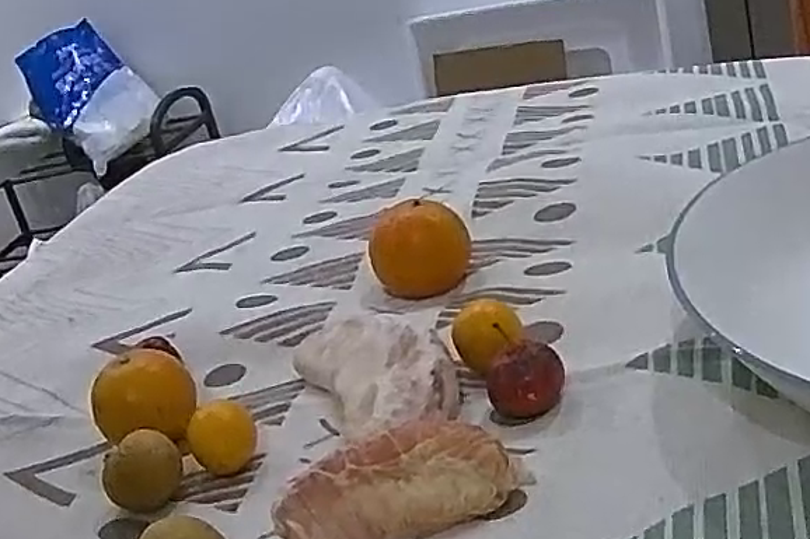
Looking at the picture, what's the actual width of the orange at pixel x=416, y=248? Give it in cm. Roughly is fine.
4 cm.
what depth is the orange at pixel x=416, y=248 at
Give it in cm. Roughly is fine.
41 cm.
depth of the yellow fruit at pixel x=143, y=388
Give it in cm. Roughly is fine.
36 cm.
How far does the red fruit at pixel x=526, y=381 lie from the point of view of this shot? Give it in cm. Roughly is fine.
33 cm.
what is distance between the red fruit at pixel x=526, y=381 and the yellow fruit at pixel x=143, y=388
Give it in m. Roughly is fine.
0.14 m.
